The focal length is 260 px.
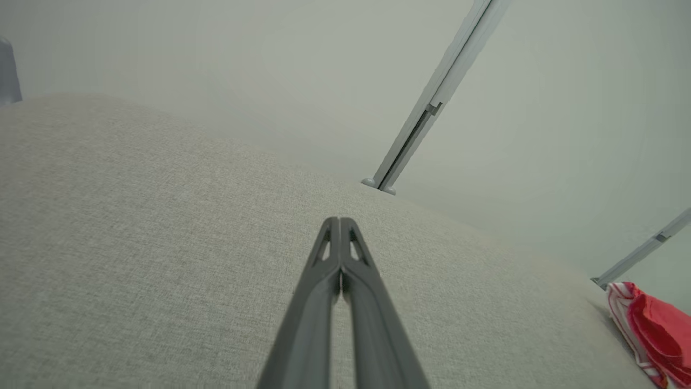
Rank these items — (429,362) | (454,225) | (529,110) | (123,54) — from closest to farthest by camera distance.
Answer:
(429,362)
(454,225)
(123,54)
(529,110)

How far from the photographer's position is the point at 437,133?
2.234 feet

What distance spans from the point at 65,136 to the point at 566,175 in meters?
1.05

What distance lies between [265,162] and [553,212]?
909 mm

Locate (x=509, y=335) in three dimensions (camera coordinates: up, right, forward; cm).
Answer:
(-13.7, 17.4, 27.4)

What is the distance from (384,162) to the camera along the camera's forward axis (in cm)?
72.5

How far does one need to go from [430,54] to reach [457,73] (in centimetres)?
8.1

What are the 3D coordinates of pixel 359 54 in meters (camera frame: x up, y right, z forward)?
(0.339, 0.030, 0.573)

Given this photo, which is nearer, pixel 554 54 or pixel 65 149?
pixel 65 149

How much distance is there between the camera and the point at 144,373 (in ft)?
0.42

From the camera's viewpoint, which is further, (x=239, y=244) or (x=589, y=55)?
(x=589, y=55)

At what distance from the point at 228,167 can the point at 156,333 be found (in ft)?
0.63

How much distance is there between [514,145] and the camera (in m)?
0.70

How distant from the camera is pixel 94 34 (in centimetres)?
51.0

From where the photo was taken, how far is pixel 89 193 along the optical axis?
0.632 ft

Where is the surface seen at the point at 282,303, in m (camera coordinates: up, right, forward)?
(-0.069, -0.045, 0.187)

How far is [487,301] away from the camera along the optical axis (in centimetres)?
30.1

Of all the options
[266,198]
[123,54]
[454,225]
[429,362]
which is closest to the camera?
[429,362]

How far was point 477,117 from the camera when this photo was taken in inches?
26.04

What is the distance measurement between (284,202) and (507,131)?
0.66 m

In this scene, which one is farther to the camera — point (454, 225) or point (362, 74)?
point (362, 74)

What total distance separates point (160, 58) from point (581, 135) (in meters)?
1.06

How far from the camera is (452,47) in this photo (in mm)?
578
